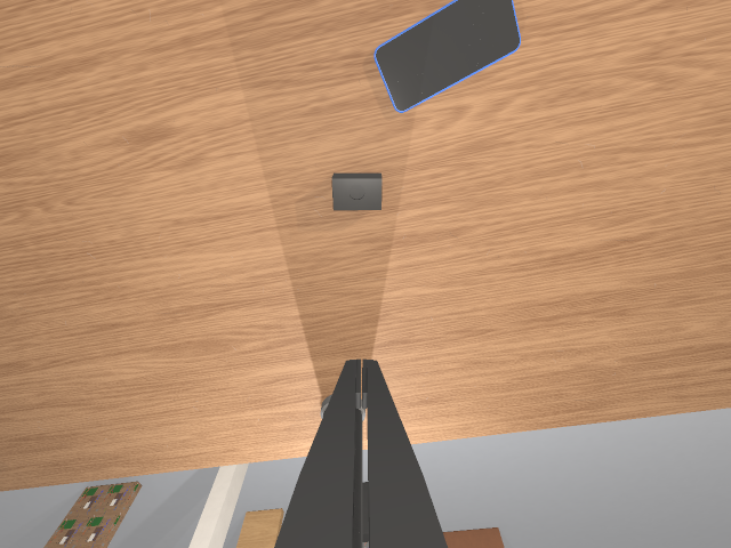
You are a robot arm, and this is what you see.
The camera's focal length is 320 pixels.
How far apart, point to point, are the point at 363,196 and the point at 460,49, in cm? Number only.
19
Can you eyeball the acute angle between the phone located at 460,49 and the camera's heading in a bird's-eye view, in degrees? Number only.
63
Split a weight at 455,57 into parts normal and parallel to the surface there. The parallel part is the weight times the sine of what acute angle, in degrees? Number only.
0
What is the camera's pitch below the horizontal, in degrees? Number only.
60
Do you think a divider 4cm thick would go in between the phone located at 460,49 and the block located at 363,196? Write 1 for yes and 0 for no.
1
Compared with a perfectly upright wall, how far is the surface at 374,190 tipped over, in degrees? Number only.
90
